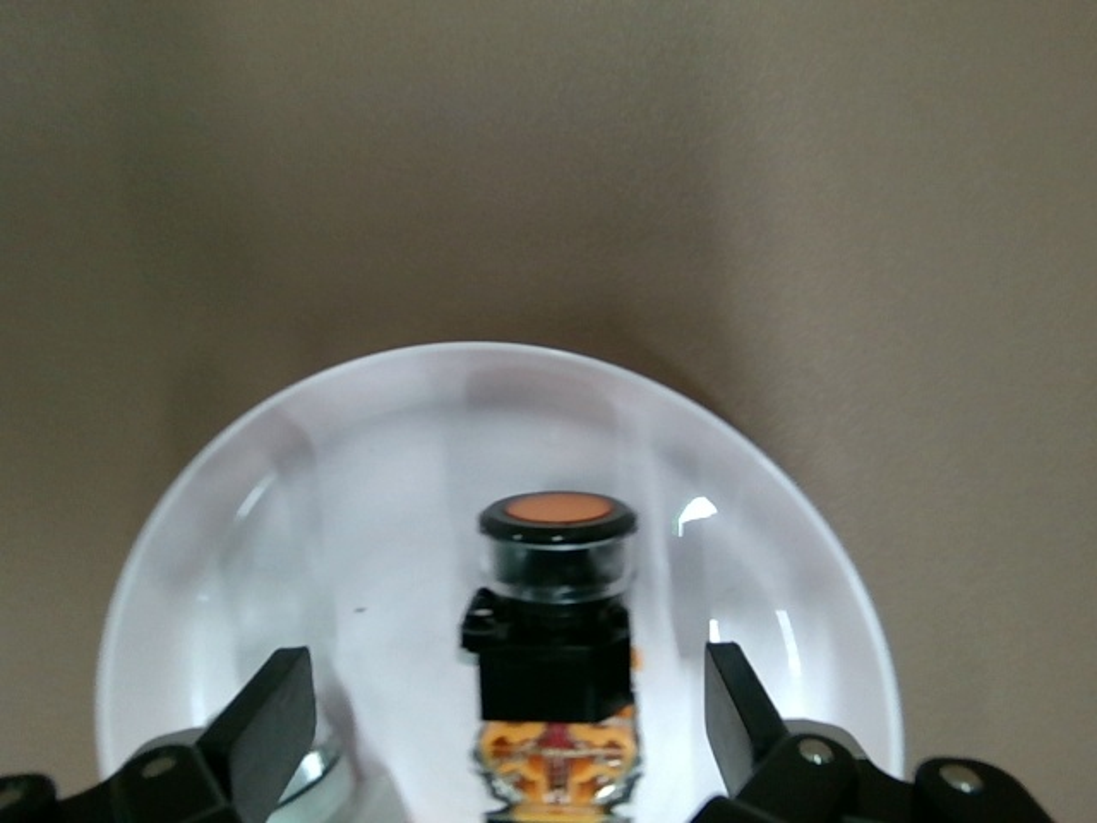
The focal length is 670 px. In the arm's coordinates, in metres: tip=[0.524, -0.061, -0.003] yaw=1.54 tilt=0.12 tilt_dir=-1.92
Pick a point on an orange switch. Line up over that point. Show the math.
Orange switch: pixel (554, 643)
Going straight down, the gripper lands at: (508, 655)
Error right in the image ≈ 0.015 m
Error up in the image ≈ 0.015 m
Image right, in the arm's axes = (cos(yaw), sin(yaw)) = (cos(1.54), sin(1.54)) = (0.031, 1.000)
Image up, in the arm's axes = (-sin(yaw), cos(yaw)) = (-1.000, 0.031)
Move = error right × image right + error up × image up = 0.015 × (0.031, 1.000) + 0.015 × (-1.000, 0.031) = (-0.015, 0.015) m
Target = tip + move = (0.524, -0.061) + (-0.015, 0.015) = (0.509, -0.046) m
Distance to move = √((-0.015)² + 0.015²) = 0.021 m
Already lined up (within 0.02 m)? 0.021 ≥ 0.02, so no
